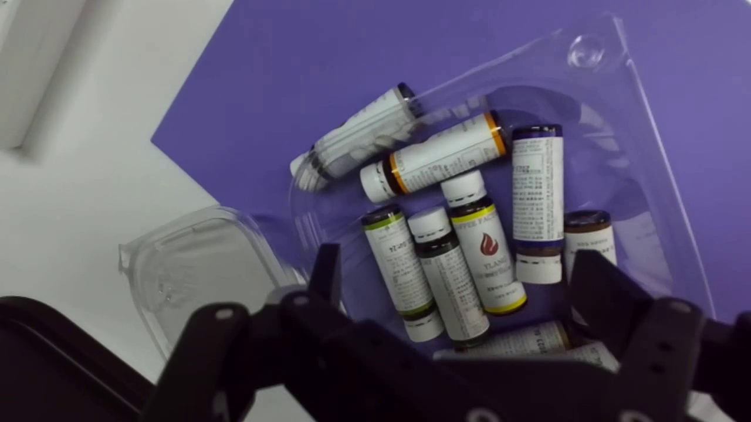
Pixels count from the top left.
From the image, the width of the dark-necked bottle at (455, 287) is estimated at 2.3 cm.
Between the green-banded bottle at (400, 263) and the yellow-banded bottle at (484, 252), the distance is 4.6 cm.
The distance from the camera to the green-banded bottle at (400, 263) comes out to 23.7 cm.
